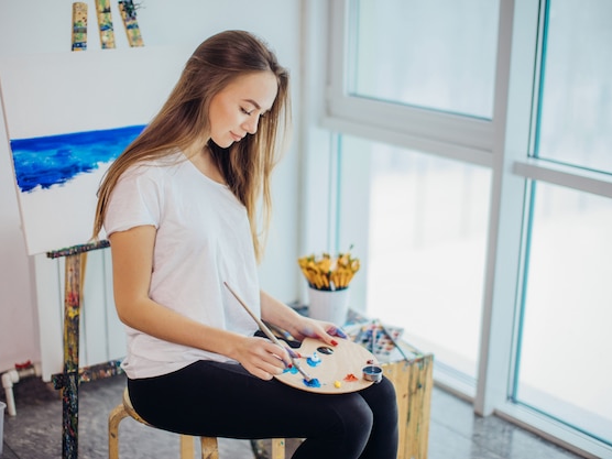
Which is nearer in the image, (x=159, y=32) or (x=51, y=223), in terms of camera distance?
(x=51, y=223)

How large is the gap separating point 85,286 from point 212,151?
0.87 metres

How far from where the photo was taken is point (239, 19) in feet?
8.65

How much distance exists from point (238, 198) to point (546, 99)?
96 cm

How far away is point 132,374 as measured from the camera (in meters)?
1.65

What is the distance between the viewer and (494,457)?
2211mm

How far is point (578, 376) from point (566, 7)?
105cm

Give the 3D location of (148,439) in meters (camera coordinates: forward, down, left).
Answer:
(2.29, 0.60, 0.45)

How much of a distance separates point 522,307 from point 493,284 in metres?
0.17

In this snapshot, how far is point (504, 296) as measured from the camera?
2330 millimetres

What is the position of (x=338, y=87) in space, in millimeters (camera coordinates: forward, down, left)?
(2791, -496, -113)

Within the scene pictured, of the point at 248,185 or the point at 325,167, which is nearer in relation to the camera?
the point at 248,185

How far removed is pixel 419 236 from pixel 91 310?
1.81 metres

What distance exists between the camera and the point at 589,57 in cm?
208

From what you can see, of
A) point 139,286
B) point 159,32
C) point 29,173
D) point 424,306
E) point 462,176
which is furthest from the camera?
point 462,176

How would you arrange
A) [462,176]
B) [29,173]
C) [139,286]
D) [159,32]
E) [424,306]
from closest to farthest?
[139,286] < [29,173] < [159,32] < [424,306] < [462,176]

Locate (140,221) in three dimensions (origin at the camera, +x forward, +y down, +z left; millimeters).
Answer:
(1561, -15, 323)

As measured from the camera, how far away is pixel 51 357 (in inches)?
94.9

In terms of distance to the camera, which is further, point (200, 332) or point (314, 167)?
point (314, 167)

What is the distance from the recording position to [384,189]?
3.64 m

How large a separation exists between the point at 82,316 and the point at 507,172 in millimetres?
1342

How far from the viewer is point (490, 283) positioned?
230 cm

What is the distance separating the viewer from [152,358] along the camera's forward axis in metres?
1.63
